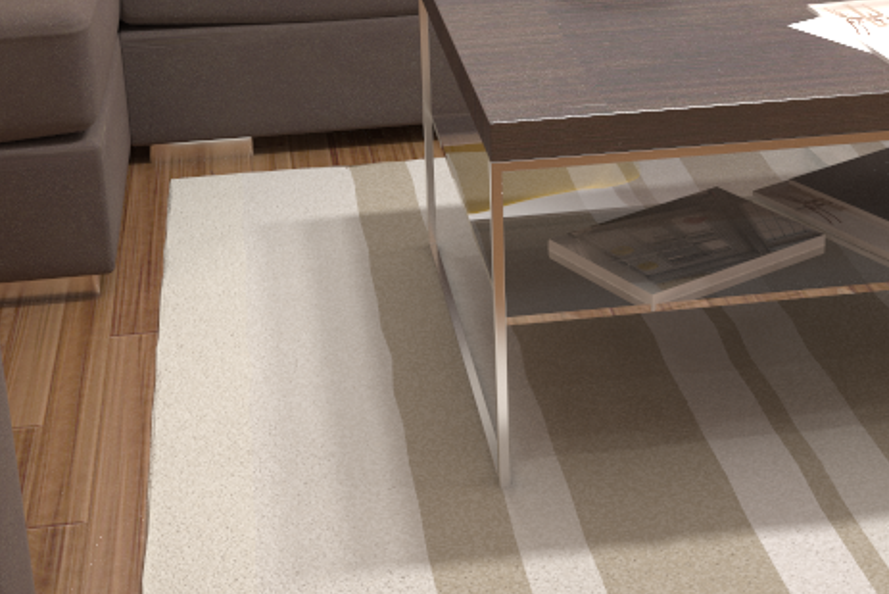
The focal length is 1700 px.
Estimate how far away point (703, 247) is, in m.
2.52
